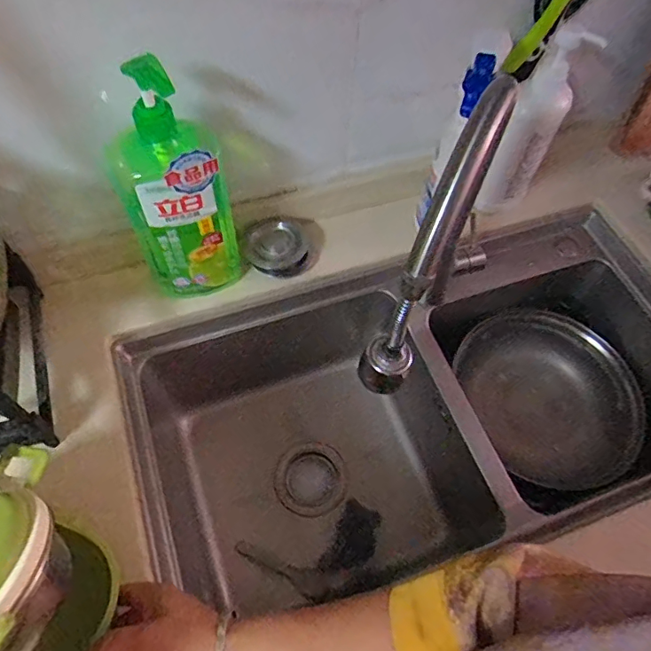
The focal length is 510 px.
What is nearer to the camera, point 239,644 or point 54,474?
point 239,644

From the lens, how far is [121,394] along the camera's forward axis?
0.587 metres

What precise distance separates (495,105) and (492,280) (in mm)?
501

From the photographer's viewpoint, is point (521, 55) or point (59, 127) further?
point (521, 55)

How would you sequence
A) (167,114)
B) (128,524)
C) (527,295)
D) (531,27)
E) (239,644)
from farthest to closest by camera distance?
(527,295)
(531,27)
(128,524)
(167,114)
(239,644)

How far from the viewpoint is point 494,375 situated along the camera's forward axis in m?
0.874

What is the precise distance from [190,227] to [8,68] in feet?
0.675

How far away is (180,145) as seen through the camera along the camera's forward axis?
497 mm

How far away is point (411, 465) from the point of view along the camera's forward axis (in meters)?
0.768

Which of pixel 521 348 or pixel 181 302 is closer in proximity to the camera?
pixel 181 302

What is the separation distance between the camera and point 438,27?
1.757 feet

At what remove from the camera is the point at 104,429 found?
22.02 inches

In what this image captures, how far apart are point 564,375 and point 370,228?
0.400 m

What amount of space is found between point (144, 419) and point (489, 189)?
0.555 meters

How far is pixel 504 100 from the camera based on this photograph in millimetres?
364

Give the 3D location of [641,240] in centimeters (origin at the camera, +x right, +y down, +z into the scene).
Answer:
(46.5, -12.5, 74.8)

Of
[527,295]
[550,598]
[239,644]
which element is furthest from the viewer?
[527,295]

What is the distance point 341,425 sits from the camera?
0.809 m

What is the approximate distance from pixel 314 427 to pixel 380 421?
0.104 metres

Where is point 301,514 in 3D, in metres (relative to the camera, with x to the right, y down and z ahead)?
(-0.036, 0.276, 0.742)

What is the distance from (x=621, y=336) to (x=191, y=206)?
0.653 metres

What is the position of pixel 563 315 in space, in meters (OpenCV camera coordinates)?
(0.387, -0.017, 0.827)

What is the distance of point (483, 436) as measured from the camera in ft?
2.040
